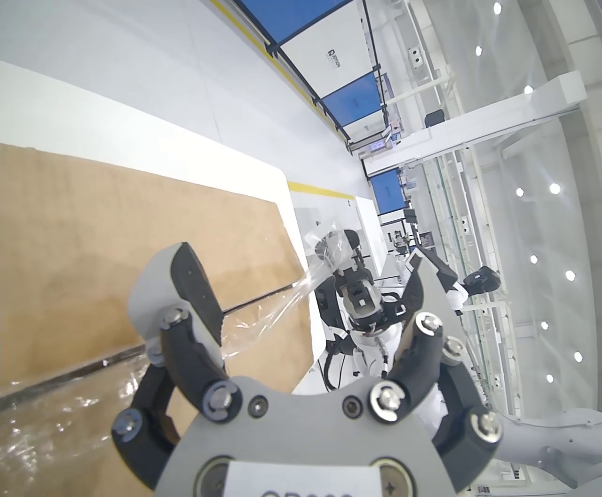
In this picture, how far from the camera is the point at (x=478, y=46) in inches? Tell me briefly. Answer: Around 198.4in.
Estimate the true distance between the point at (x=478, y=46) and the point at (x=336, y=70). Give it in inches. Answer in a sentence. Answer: I get 196.2in.
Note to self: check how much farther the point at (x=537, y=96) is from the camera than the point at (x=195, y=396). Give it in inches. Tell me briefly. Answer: 168.6in more distance.
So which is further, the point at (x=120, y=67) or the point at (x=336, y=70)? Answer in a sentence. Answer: It would be the point at (x=336, y=70).
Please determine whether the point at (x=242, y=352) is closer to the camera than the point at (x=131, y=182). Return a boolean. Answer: False
